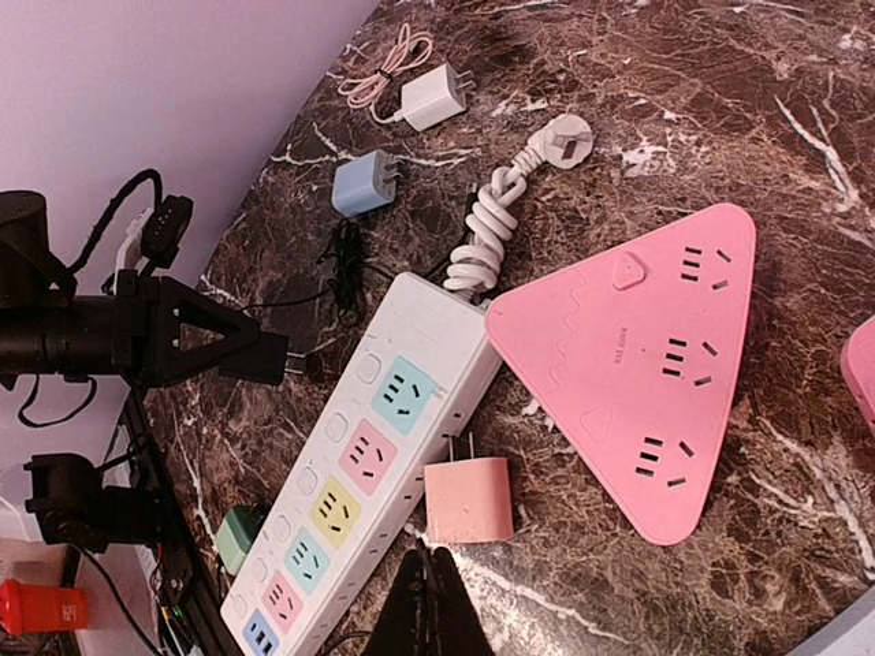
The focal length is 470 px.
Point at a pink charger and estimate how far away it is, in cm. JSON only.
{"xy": [469, 499], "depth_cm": 21.7}
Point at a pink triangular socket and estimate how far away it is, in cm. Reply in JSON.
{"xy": [643, 356], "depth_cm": 17.9}
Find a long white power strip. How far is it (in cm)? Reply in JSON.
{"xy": [358, 479], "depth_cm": 25.5}
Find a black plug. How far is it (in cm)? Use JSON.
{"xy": [260, 358], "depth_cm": 32.1}
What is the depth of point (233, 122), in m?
0.49
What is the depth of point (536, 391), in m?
0.20
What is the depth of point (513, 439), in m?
0.24
